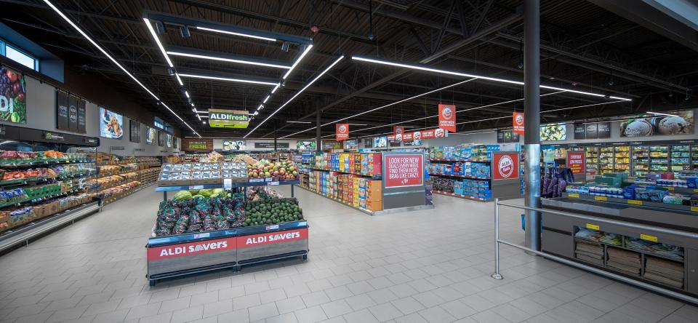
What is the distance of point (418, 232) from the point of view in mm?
5723

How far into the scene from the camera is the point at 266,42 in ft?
25.2

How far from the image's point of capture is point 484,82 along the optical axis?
11.2 m

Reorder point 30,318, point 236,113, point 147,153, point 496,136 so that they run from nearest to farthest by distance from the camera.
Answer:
point 30,318, point 236,113, point 147,153, point 496,136

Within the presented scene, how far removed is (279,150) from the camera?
3569 centimetres

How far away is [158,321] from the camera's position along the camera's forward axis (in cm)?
264

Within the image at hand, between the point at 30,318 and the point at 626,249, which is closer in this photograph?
the point at 30,318

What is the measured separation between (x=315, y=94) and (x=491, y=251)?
492 inches

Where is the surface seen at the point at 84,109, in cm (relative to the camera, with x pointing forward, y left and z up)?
(912, 915, 180)

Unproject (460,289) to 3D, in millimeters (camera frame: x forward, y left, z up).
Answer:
(3236, -1371, -1568)

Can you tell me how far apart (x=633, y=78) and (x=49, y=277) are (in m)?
17.5

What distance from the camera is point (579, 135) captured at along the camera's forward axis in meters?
18.9

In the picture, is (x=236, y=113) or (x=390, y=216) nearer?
(x=390, y=216)

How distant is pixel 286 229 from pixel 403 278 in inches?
72.1

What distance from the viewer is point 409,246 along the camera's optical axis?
4.83m

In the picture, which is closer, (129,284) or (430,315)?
(430,315)

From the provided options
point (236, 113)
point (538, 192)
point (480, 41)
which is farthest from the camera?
point (236, 113)

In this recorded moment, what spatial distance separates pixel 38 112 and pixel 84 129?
93.7 inches

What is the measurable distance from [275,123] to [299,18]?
720 inches

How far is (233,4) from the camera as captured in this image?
586 cm

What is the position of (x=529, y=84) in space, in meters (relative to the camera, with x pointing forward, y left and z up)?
(4.35, -2.99, 1.27)

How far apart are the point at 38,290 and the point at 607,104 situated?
23421 millimetres

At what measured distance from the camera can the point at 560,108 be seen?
15867 millimetres
